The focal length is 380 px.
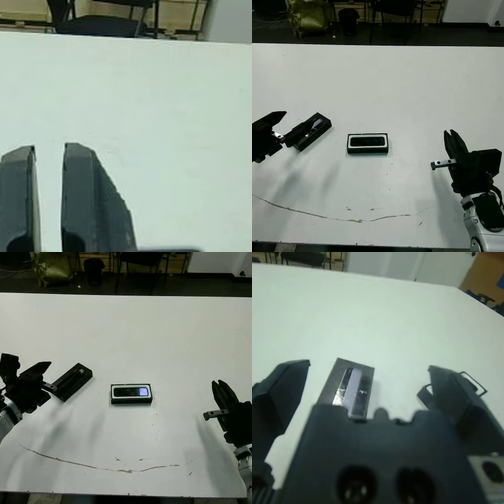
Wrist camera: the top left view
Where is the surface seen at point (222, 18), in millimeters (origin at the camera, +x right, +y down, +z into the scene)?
(652, -742, 2934)

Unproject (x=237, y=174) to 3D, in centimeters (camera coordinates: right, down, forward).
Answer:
(8.4, 3.8, 30.8)

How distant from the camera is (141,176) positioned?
0.289 m

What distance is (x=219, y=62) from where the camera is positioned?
0.586 meters

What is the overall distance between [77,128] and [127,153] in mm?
60

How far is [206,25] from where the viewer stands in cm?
303.6

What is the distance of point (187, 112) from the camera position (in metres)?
0.410

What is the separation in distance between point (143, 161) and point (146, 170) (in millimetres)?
12

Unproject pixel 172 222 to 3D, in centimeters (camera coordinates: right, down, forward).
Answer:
(3.0, 6.1, 24.4)

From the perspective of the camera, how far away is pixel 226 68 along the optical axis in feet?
1.840

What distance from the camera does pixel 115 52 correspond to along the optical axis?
1.954ft

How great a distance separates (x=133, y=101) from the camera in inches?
16.62

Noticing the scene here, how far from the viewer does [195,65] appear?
0.563m

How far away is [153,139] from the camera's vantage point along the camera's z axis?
0.345 metres
